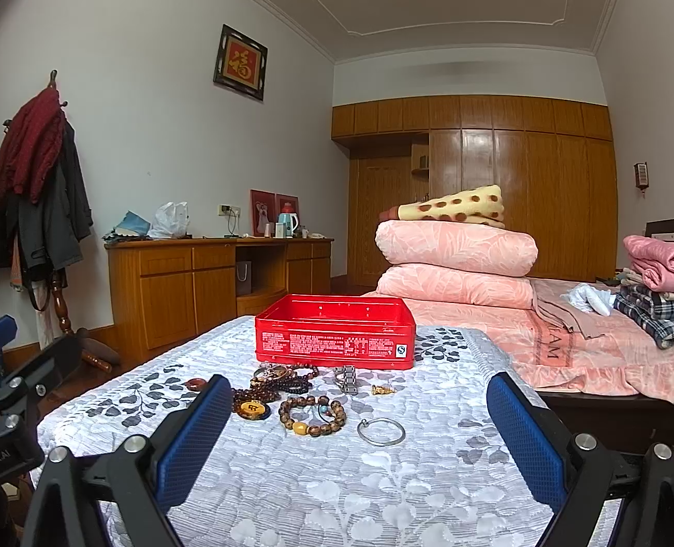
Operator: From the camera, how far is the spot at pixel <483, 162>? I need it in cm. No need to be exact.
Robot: It's about 326 cm away.
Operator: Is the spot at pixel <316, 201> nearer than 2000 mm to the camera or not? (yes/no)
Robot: no
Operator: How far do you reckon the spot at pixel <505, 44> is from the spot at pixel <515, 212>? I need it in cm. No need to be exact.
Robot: I get 231 cm.
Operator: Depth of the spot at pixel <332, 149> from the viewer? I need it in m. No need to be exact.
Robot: Estimated at 4.17 m.
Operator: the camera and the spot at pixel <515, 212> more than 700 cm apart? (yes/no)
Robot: no
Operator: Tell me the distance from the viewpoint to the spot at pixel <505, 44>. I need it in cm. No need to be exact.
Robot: The spot at pixel <505, 44> sits about 288 cm away.
